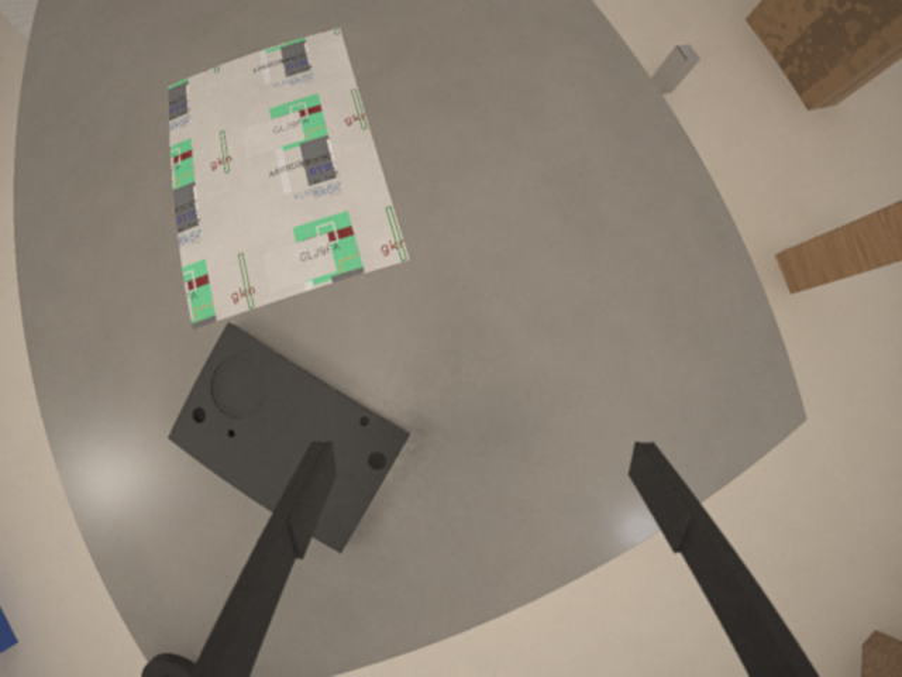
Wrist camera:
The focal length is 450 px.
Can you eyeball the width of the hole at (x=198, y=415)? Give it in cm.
~1.4 centimeters

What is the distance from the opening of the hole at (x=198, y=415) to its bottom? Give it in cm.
~1.4 centimeters

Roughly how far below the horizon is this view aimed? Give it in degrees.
~82°

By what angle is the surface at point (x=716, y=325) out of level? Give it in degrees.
~0°

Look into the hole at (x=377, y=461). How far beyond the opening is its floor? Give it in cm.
~1.1 centimeters

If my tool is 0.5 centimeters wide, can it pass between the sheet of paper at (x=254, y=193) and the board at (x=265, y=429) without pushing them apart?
Yes

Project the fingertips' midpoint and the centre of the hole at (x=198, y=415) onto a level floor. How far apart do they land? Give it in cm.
~20.5 centimeters

